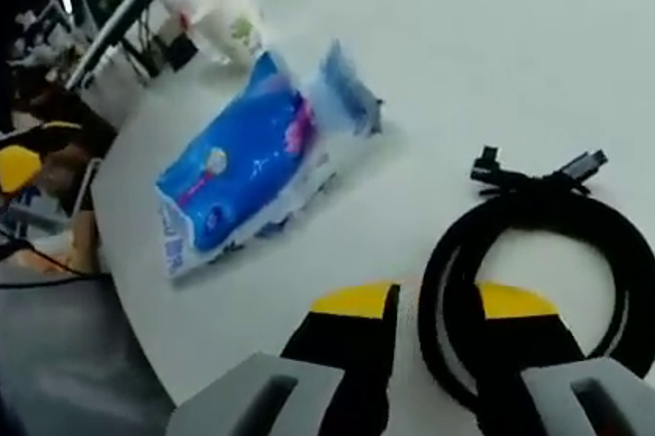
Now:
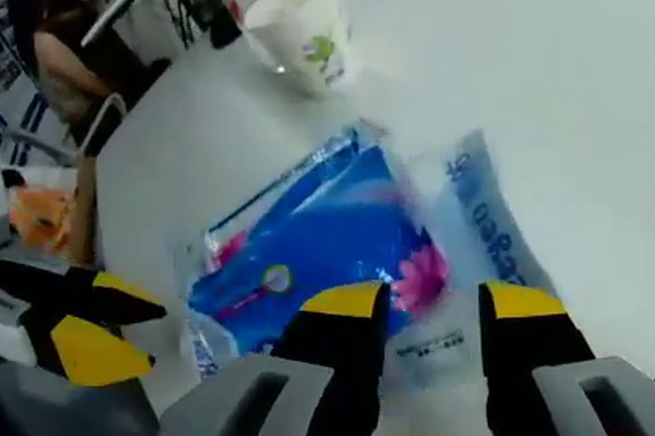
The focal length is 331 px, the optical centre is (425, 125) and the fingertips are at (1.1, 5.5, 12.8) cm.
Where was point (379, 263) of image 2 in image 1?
[278, 132]
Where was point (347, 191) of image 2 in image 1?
[255, 87]
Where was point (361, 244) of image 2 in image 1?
[266, 121]
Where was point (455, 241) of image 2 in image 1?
[325, 106]
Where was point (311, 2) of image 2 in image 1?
out of view
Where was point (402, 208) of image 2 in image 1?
[288, 86]
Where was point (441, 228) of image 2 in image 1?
[312, 95]
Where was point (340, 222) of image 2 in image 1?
[251, 112]
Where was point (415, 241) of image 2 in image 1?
[295, 106]
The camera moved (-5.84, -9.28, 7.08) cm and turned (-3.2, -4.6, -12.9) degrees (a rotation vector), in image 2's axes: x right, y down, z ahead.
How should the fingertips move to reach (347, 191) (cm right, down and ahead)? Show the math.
Same point in image 1: (255, 87)
Lens distortion: too large to triangulate
Depth by eye ~ 14.6 cm
Right of the camera = (x - centre x) * depth / focal length = (347 - 425) * 14.6 / 331 = -3.4 cm
Down from the camera = (y - centre y) * depth / focal length = (191 - 125) * 14.6 / 331 = 2.9 cm
Offset = (right, down, depth) - fingertips = (-3.4, 2.9, 14.6) - (1.1, 5.5, 12.8) = (-4.5, -2.6, 1.8) cm
Between the fingers? no
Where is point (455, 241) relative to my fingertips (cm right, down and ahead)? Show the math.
Same point in image 1: (325, 106)
Lens distortion: small
Without the rotation = (325, 106) rotated by (3.2, 4.6, 12.9) degrees = (361, 69)
Disparity in y = 69 - 241 = -172 px
Pixels from centre = 69 - 125 = -56 px
Depth = (focal length * move down - pixels from centre * move ahead) / disparity = (331 * (-9.28) - (-56) * 7.08) / (-172) = (-3071.68 - (-396.48)) / (-172) = -2675.2 / (-172) = 15.6 cm
Right of the camera ~ 1.5 cm
Down from the camera ~ 5.7 cm
Offset = (right, down, depth) - fingertips = (1.5, 5.7, 15.6) - (1.1, 5.5, 12.8) = (0.4, 0.2, 2.8) cm
Between the fingers? no
